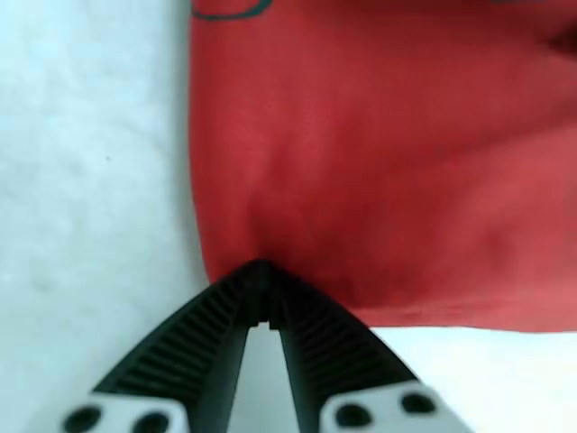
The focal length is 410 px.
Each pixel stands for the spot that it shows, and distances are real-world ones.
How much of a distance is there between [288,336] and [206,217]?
0.157 feet

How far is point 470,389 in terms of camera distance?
6.18 inches

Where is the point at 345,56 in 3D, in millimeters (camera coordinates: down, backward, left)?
(-49, -126, -18)

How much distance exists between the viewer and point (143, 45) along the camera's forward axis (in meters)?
0.121

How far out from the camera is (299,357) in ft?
0.300

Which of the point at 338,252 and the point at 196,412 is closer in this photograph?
the point at 196,412

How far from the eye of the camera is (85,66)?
0.119 meters

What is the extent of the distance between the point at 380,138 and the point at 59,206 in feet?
0.335

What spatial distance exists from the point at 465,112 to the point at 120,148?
0.109 meters

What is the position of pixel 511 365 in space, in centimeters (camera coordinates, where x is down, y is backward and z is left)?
(5.8, -15.8, -8.6)

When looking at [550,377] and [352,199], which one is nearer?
[352,199]

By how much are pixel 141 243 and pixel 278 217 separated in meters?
0.044

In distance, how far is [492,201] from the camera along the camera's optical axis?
5.28 inches

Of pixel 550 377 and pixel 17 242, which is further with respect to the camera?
pixel 550 377

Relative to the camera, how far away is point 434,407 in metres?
0.075

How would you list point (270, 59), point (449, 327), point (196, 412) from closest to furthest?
point (196, 412) → point (270, 59) → point (449, 327)

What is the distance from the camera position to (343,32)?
0.125 m

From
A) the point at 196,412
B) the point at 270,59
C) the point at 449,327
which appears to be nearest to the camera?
the point at 196,412

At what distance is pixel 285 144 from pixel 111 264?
2.64 inches

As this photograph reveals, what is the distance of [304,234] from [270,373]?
0.052 m

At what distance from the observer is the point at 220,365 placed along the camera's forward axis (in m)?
0.090

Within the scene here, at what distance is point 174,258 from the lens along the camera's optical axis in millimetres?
132

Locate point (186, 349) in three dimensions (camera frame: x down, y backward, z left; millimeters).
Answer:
(30, -92, 23)
